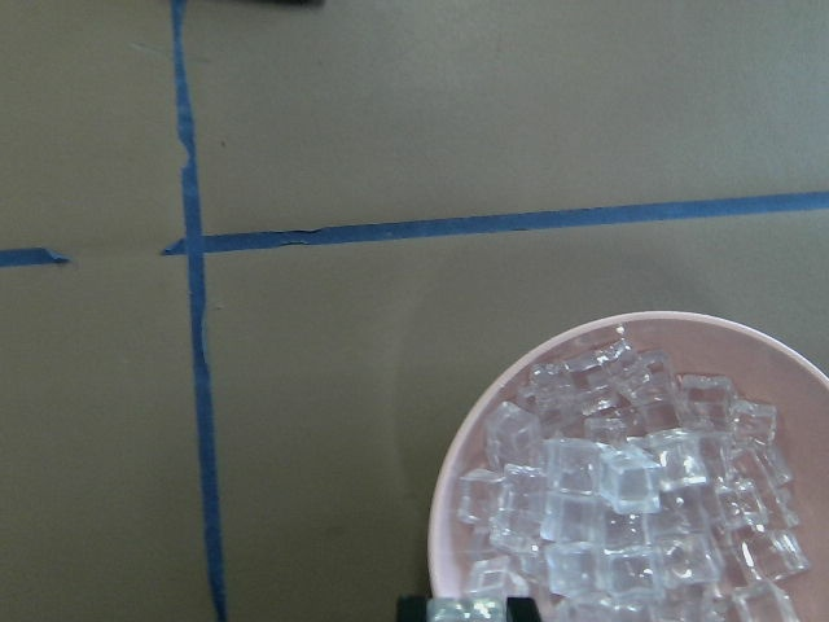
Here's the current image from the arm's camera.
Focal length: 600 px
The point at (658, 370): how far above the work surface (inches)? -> Around 1.8 inches
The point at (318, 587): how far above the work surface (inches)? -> Around 0.0 inches
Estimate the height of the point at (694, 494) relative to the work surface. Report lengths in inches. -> Around 2.2 inches
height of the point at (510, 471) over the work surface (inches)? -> Around 2.0 inches
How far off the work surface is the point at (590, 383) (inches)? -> Around 1.7 inches
